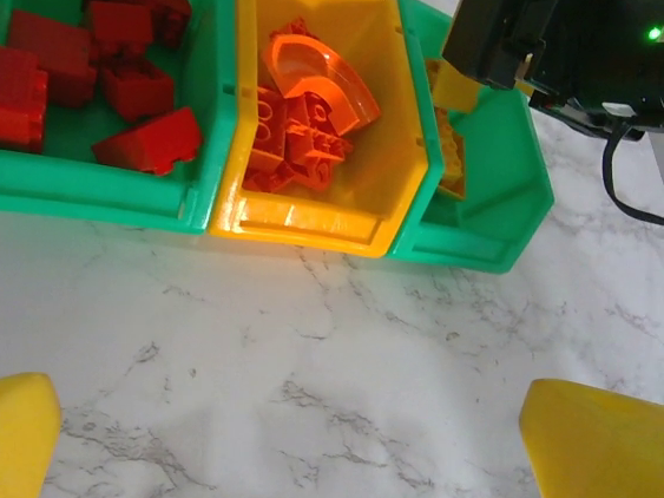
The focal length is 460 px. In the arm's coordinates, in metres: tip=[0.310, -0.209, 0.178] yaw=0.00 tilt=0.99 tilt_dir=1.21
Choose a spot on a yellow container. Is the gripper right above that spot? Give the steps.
Yellow container: at (355, 217)
Going straight down, the gripper lands at: (132, 422)
Error right in the picture: about 0.107 m
Error up in the picture: about 0.120 m
Picture right, in the arm's axes = (cos(yaw), sin(yaw)) = (cos(0.00), sin(0.00)) = (1.000, 0.000)
Picture up, in the arm's axes = (-sin(yaw), cos(yaw)) = (0.000, 1.000)
Move = error right * picture right + error up * picture up = 0.107 * (1.000, 0.000) + 0.120 * (0.000, 1.000) = (0.107, 0.120) m
Goal = tip + move = (0.310, -0.209) + (0.107, 0.120) = (0.417, -0.089) m
Distance to move = sqrt(0.107^2 + 0.120^2) = 0.161 m
Lined up (within 0.02 m)? 0.161 >= 0.02, so no
